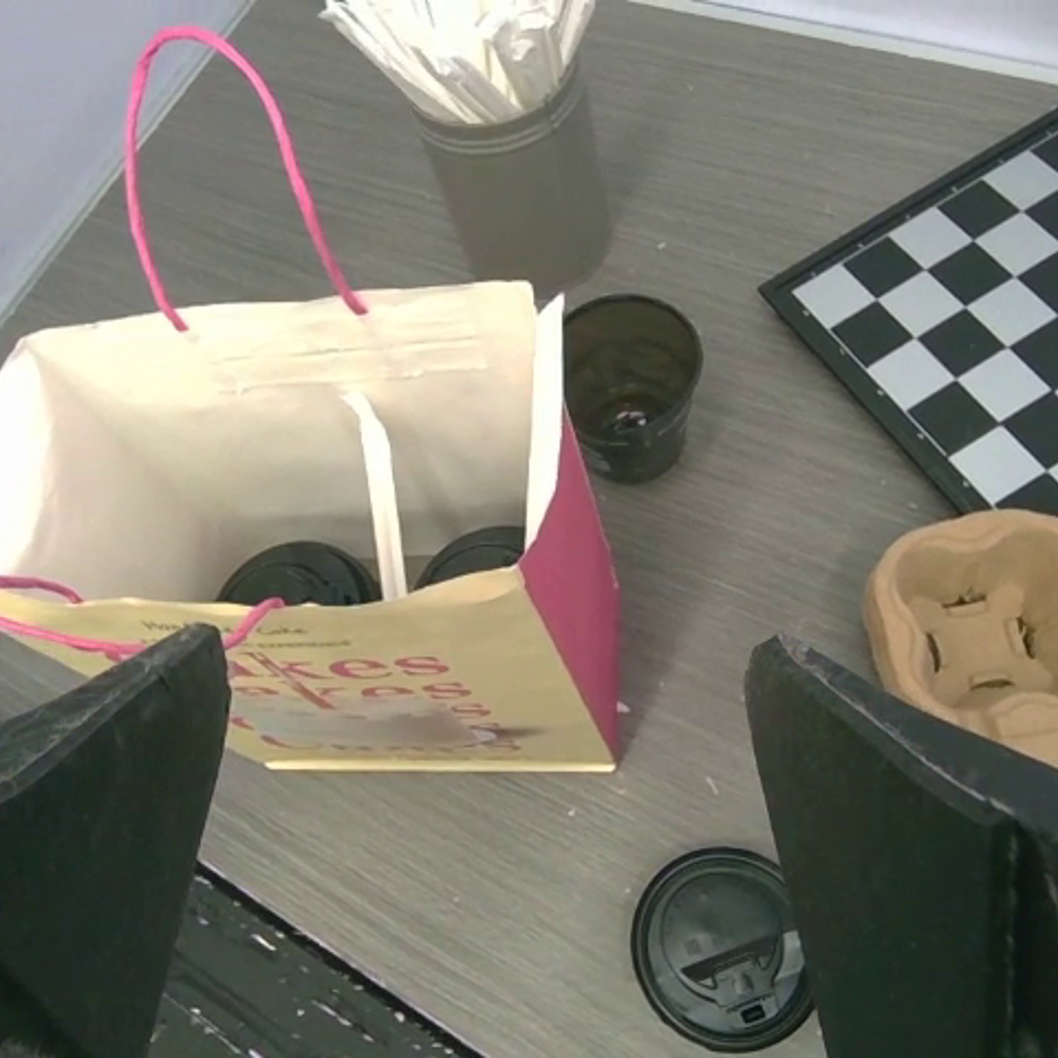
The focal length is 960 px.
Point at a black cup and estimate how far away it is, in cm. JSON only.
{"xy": [629, 336], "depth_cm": 54.9}
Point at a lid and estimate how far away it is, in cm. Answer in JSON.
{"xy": [719, 968], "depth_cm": 46.2}
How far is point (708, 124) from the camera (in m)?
0.687
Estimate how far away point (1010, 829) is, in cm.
7.4
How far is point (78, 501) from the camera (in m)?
0.397
